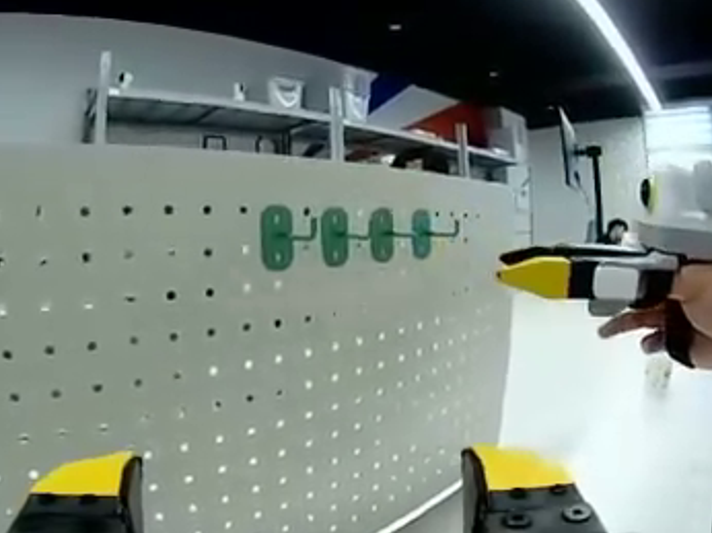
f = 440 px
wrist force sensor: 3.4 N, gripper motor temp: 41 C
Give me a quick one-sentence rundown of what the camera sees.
A pale perforated board with a row of green-backed hooks stands in front of metal shelving, with yellow-tipped gripper jaws at the bottom and another yellow-tipped device by a hand on the right.
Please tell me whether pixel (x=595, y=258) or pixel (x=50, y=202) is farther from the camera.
Pixel (x=595, y=258)
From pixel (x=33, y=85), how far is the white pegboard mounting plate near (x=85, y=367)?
270.8 cm
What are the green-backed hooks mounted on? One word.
Pegboard
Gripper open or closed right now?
Open
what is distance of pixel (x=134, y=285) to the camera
22.8 cm
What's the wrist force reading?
3.4 N
